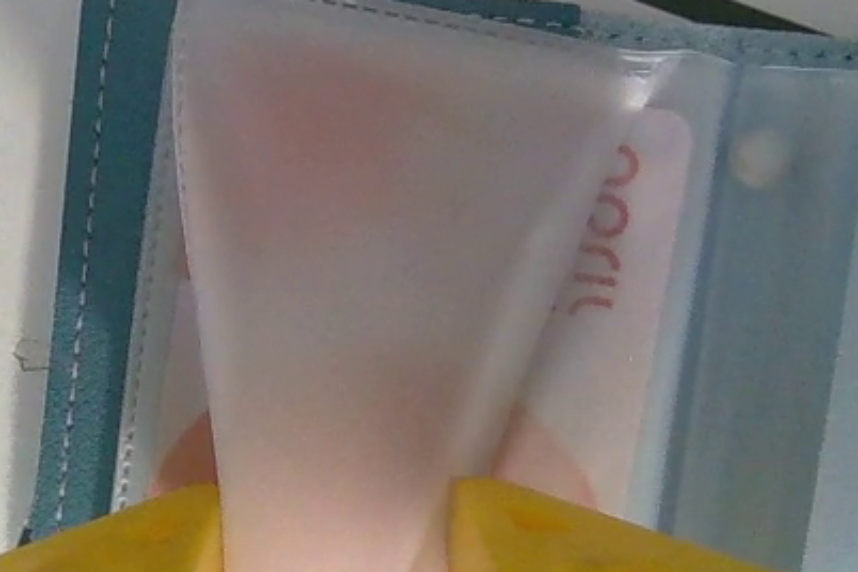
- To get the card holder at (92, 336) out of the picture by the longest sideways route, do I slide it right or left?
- Right
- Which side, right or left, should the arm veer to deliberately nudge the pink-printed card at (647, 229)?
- Right
